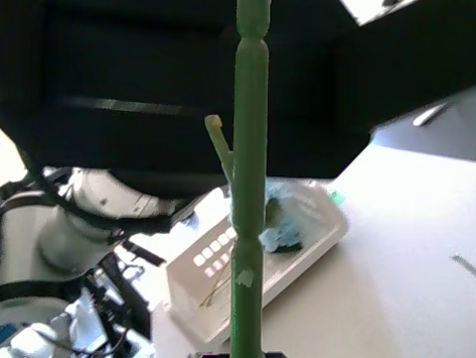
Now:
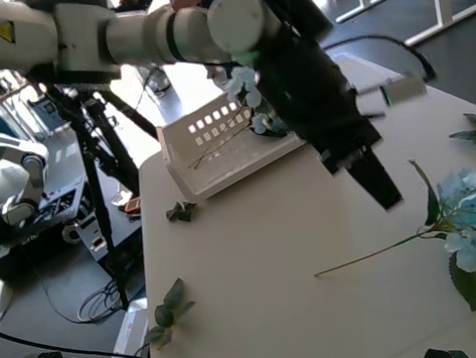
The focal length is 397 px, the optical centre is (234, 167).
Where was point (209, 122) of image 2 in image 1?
[217, 249]
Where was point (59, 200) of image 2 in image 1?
[91, 356]
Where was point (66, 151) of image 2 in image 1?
hidden
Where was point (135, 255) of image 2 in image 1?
out of view
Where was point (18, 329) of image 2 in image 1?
out of view
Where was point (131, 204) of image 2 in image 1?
hidden
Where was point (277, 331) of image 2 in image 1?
out of view
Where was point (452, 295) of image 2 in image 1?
out of view
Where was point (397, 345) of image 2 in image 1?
out of view
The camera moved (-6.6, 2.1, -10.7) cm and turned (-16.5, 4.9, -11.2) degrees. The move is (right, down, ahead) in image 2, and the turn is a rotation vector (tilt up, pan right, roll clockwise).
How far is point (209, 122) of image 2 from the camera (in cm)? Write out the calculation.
Same point in image 1: (217, 249)
Lens distortion: small
With the camera's turn undone = (217, 249) rotated by (16.5, -4.9, 11.2) degrees = (179, 126)
Shift in x = 179 - 209 = -30 px
Pixels from centre = 179 - 234 = -55 px
Depth = (focal length * move right - pixels from centre * move ahead) / shift = (397 * (-6.6) - (-55) * (-10.7)) / (-30) = (-2620.2 - 588.5) / (-30) = -3208.7 / (-30) = 107.0 cm
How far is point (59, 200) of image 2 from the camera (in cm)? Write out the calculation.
Same point in image 1: (91, 356)
Lens distortion: small
With the camera's turn undone = (91, 356) rotated by (16.5, -4.9, 11.2) degrees = (42, 202)
Shift in x = 42 - 59 = -17 px
Pixels from centre = 42 - 234 = -192 px
Depth = (focal length * move right - pixels from centre * move ahead) / shift = (397 * (-6.6) - (-192) * (-10.7)) / (-17) = (-2620.2 - 2054.4) / (-17) = -4674.6 / (-17) = 275.0 cm
